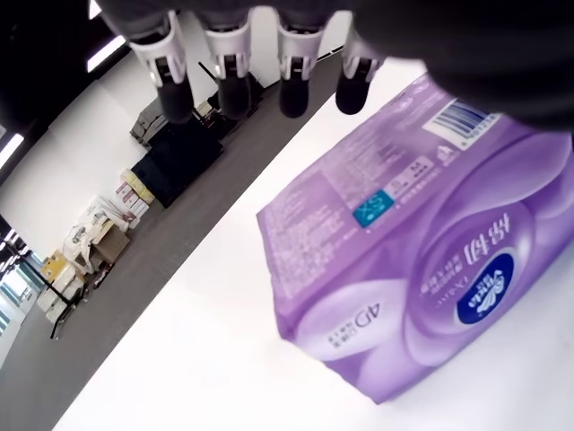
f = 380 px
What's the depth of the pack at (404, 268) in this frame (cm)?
about 11.1 cm
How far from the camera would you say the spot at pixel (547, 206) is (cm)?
about 11.1 cm
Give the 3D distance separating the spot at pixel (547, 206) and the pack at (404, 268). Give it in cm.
about 6.4 cm
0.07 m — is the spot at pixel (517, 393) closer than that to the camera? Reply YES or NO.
NO
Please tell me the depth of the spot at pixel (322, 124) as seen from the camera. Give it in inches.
about 20.4 in
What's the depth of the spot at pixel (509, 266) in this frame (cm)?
about 11.9 cm
